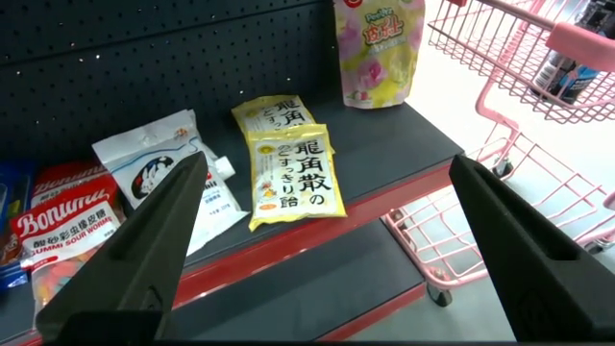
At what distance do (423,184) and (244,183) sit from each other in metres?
0.287

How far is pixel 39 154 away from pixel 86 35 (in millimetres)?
210

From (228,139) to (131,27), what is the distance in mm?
212

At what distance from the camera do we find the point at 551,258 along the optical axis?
3.32 inches

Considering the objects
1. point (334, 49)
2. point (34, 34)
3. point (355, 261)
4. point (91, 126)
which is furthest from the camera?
point (355, 261)

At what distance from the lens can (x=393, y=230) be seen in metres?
0.853

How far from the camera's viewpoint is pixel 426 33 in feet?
1.900

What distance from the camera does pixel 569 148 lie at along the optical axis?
1.406 m

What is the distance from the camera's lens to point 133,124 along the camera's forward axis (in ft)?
1.745

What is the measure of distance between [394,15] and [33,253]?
62.7 cm

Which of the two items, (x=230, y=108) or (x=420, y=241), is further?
(x=420, y=241)

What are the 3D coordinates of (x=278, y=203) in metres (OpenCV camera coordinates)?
(-0.039, 0.032, 0.426)

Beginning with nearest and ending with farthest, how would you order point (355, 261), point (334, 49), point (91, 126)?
point (91, 126)
point (334, 49)
point (355, 261)

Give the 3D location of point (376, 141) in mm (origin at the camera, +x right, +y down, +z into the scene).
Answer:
(120, -65, 546)

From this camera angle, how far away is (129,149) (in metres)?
0.456

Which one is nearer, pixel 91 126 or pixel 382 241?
pixel 91 126

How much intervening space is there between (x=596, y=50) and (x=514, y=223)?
1.316 ft

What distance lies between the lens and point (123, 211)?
1.375 ft

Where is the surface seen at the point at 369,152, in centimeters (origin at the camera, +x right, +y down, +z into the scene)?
(10.5, -4.5, 52.9)

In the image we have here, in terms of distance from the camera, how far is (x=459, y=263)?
93.2 centimetres

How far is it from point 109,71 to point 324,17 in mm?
361

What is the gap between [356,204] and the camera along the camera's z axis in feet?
1.524

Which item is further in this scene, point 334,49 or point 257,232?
point 334,49
